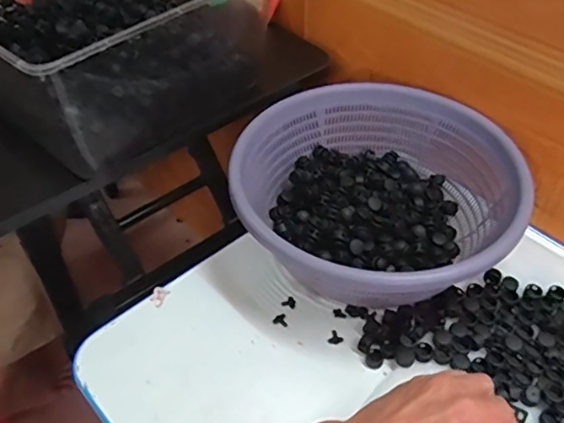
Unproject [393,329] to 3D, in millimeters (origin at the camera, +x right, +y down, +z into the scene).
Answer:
(109, 115, 568)

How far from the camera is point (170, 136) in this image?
0.644 metres

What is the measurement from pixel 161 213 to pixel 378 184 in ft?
3.321

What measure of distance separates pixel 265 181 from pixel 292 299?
138 millimetres

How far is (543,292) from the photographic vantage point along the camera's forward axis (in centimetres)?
58.2

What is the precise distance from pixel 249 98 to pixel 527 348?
0.397m

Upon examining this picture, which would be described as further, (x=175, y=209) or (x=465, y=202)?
(x=175, y=209)

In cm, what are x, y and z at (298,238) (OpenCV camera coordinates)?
(1.8, 3.0, 63.0)

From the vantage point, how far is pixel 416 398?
1.415 feet

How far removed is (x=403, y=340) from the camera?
0.548 meters

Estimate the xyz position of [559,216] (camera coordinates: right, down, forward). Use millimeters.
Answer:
(312, 6, 652)

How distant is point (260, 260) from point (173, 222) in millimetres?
1002

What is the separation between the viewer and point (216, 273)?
0.625 meters

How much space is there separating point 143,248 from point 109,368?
1074 mm

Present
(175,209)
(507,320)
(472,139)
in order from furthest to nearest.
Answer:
1. (175,209)
2. (472,139)
3. (507,320)

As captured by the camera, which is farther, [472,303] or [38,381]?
[38,381]

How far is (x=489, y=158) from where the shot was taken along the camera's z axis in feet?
2.066

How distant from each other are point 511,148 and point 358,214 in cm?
17.0

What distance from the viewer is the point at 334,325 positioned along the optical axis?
1.895 ft

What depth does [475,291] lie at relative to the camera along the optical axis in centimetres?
58.5

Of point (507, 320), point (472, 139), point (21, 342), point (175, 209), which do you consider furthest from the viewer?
point (175, 209)

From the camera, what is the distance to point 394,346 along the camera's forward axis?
1.806 ft

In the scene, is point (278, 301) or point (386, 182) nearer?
point (278, 301)
